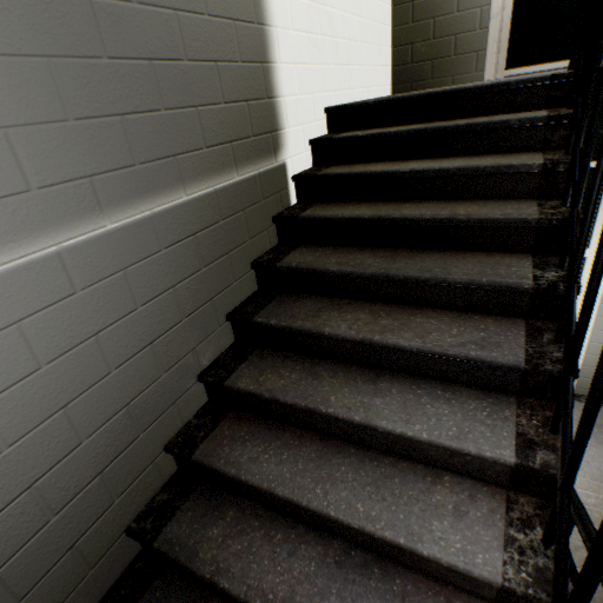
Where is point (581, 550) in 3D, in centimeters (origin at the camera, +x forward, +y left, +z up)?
(239, -175, -156)

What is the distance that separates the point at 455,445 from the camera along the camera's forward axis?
4.29 feet

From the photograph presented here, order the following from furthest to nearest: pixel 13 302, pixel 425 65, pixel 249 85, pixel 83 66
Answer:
1. pixel 425 65
2. pixel 249 85
3. pixel 83 66
4. pixel 13 302

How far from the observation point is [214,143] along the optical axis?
1.77 metres

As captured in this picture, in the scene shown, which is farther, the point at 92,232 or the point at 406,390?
the point at 406,390

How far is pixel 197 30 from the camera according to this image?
63.0 inches

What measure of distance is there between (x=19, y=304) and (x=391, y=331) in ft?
4.46

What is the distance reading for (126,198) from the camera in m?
1.37

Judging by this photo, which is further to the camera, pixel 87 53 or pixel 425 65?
pixel 425 65

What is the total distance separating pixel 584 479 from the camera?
3551 millimetres

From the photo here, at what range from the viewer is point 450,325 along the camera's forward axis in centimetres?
165

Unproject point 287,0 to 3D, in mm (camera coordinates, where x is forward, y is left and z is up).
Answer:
(2190, 82, 1700)

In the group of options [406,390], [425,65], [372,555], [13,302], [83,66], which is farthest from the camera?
[425,65]

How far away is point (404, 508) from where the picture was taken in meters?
1.30

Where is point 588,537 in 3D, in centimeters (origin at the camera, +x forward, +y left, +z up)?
(111, -83, -69)

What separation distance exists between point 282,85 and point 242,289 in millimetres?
1215

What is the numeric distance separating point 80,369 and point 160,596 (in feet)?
3.17

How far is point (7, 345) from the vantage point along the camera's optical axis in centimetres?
106

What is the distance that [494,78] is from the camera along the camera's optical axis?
3.79 meters

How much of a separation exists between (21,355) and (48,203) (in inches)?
18.4

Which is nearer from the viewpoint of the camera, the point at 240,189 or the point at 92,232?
the point at 92,232

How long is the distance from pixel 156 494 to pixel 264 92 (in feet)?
6.88

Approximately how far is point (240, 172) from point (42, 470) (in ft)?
5.07
